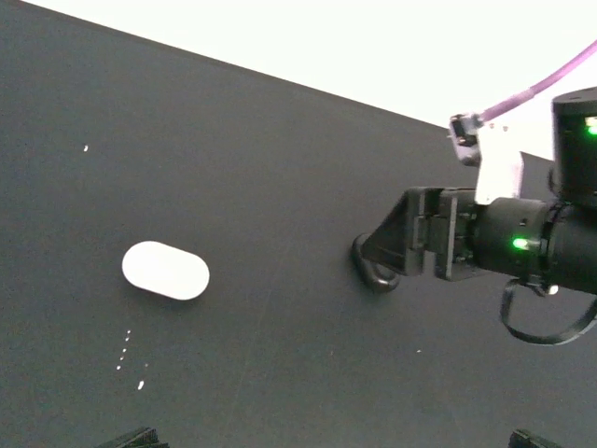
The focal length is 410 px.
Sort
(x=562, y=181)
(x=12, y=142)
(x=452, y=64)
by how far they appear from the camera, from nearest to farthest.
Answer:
(x=562, y=181)
(x=12, y=142)
(x=452, y=64)

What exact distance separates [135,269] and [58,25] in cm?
33.3

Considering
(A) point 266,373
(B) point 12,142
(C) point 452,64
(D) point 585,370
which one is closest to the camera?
(A) point 266,373

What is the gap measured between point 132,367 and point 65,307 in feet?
0.222

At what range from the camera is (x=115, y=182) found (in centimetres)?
38.8

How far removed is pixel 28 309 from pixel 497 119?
372 millimetres

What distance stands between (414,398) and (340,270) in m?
0.138

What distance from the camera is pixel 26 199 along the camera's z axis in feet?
1.157

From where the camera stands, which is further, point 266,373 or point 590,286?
point 266,373

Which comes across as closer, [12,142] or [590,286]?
[590,286]

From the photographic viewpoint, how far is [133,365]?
30.6 centimetres

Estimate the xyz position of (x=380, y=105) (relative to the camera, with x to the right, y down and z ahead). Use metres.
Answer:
(0.126, -0.180, 0.613)

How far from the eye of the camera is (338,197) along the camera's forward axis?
0.469 meters

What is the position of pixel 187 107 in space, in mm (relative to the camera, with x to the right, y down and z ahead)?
(-124, -132, 473)

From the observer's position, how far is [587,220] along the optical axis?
22.2cm

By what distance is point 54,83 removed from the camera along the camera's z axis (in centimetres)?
43.1

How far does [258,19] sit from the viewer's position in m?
0.507

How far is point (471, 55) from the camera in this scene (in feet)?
1.796

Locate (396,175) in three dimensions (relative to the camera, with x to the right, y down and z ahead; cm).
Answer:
(13.0, -6.3, 52.6)

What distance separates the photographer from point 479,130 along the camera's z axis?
28.3 centimetres

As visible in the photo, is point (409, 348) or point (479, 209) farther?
point (409, 348)

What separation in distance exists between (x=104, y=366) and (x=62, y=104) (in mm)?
267

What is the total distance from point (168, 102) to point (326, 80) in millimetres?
224
